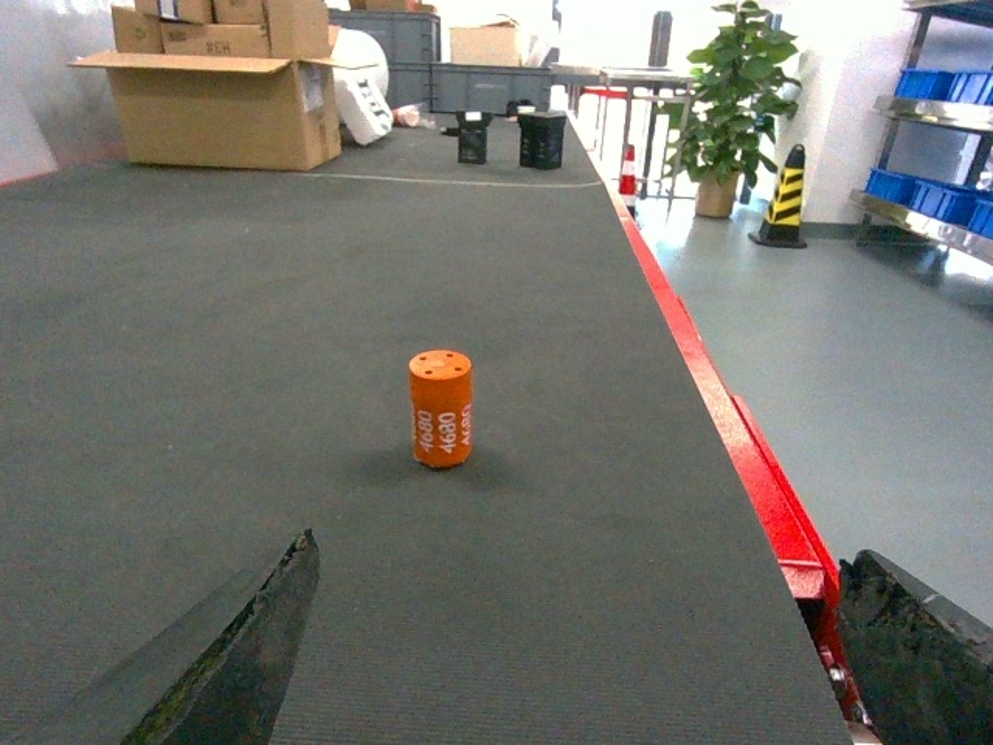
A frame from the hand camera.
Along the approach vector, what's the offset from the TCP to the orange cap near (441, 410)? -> about 29.7 cm
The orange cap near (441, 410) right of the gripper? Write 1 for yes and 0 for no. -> 0
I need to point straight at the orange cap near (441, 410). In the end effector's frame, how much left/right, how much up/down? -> left: 5.8 cm / down: 16.7 cm
